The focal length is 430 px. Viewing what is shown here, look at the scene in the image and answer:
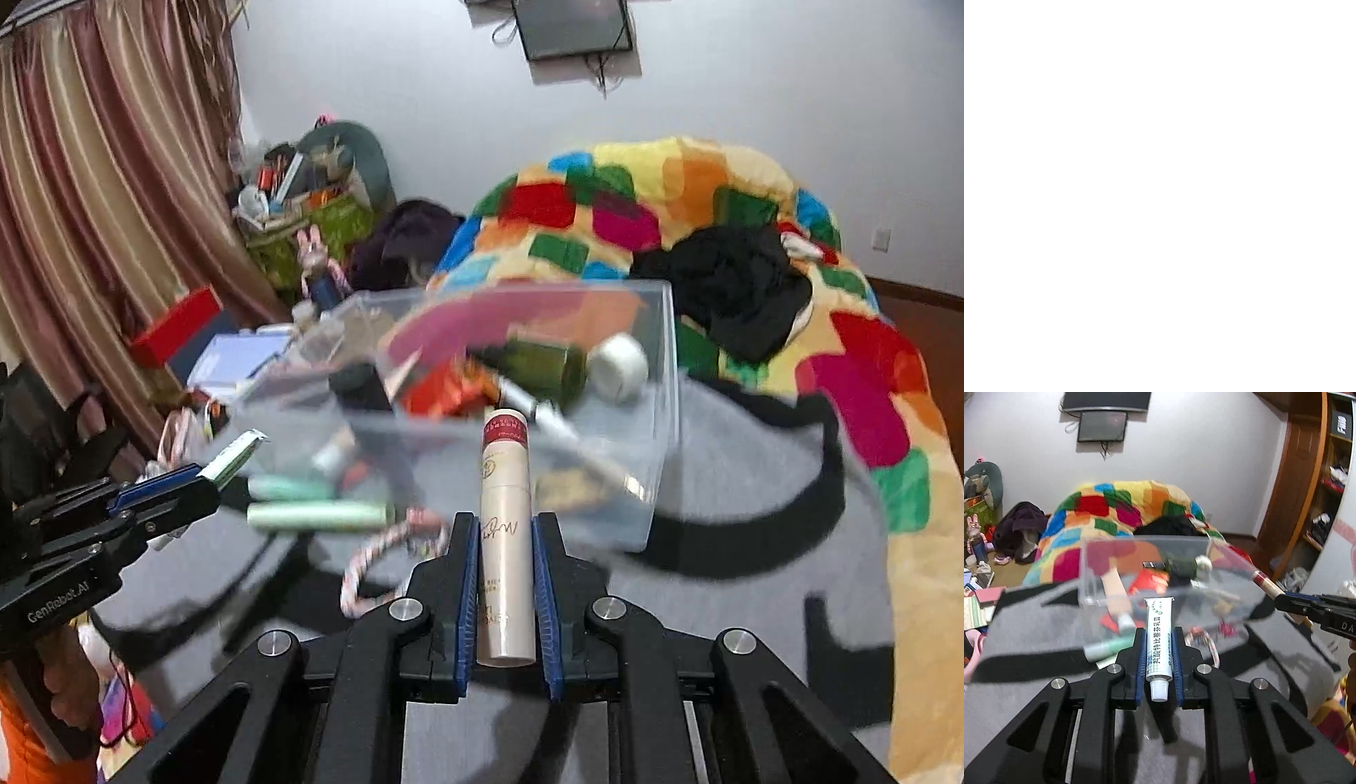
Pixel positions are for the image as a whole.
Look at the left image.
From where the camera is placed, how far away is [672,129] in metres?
1.278

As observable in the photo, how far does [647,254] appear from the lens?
670mm

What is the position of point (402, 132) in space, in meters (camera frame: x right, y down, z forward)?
(-0.360, -1.159, 1.631)

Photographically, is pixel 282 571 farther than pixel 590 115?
No

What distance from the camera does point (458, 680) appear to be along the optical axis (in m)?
0.063

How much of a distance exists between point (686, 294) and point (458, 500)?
0.487 metres

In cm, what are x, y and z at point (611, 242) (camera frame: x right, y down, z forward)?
(23.9, -28.1, 73.5)

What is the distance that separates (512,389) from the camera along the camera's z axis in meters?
0.280

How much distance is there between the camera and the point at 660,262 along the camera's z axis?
61.2cm

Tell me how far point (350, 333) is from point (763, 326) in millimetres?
525

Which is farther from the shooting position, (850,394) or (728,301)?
(728,301)

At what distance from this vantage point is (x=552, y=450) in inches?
6.56

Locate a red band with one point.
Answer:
(505,430)

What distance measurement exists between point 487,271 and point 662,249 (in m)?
0.312

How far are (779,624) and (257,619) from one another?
0.268m

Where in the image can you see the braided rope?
[365,558]

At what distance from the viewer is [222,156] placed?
63.90 inches

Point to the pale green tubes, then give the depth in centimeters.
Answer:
(316, 516), 23.4 centimeters

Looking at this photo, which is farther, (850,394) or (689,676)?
(850,394)

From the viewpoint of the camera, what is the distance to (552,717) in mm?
130
